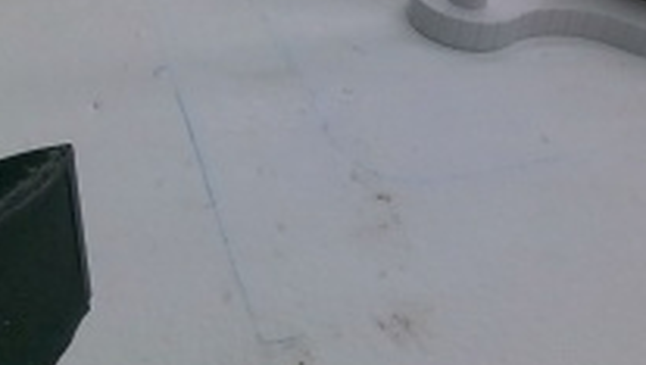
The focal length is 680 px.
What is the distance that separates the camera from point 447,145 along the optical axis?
279 mm

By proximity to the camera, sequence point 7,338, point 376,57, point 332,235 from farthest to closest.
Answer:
point 376,57, point 332,235, point 7,338

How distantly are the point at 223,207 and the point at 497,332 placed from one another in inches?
3.99

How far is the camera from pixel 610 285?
0.23m

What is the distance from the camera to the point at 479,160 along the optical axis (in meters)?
0.27

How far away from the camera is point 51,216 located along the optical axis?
80 millimetres

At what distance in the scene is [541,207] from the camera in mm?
257

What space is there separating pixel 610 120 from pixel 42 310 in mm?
281

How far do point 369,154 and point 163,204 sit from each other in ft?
0.27

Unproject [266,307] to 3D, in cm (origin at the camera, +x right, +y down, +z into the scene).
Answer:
(-1.7, 3.8, 21.3)

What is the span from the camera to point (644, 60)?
1.133 ft

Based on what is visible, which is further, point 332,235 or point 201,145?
point 201,145

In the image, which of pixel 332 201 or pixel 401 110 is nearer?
pixel 332 201

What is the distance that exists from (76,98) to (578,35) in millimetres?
254

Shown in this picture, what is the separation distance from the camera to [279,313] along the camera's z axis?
0.21m

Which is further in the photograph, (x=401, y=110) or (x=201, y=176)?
(x=401, y=110)

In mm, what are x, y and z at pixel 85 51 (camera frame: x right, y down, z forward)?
(-106, -59, 302)

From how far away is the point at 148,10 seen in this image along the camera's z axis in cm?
33.1

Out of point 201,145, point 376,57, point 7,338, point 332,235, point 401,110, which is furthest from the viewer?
point 376,57

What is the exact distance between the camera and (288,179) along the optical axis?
255 millimetres

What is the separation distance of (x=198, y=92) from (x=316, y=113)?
0.168 ft

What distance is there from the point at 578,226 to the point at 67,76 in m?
0.22

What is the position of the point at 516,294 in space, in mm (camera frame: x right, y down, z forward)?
(64, 37, 226)
